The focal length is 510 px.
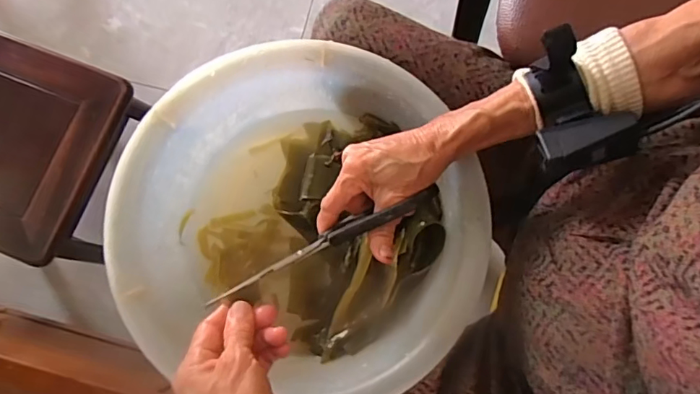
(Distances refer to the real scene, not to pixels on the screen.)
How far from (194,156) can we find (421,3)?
2.095 ft

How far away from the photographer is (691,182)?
1.047 ft

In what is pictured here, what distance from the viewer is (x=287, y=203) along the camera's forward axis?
536 millimetres

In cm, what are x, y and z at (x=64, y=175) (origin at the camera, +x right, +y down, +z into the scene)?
(-38.7, -3.0, 70.1)

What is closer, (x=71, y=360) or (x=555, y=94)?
(x=555, y=94)

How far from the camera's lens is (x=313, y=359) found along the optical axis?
507 millimetres

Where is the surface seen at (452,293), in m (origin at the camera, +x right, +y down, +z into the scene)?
(0.090, 0.083, 0.442)

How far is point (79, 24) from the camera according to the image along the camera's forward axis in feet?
3.31

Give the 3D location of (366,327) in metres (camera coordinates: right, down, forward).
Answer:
(0.017, 0.128, 0.504)

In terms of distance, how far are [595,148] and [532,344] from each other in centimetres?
16.1

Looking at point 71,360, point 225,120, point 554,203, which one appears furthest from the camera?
point 71,360

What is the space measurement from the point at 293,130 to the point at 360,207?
0.17 m

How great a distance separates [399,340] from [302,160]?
0.21m

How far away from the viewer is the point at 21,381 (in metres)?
0.62

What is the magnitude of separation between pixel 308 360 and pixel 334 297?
2.56 inches

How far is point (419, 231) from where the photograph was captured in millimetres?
490

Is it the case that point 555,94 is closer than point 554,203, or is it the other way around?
point 555,94

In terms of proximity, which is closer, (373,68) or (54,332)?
(373,68)

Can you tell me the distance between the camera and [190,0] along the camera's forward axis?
100.0 centimetres

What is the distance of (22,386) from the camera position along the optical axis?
2.037 feet

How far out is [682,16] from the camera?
34.5cm

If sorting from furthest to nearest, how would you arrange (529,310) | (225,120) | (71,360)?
(71,360) > (225,120) > (529,310)

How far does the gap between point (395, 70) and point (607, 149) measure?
7.66 inches
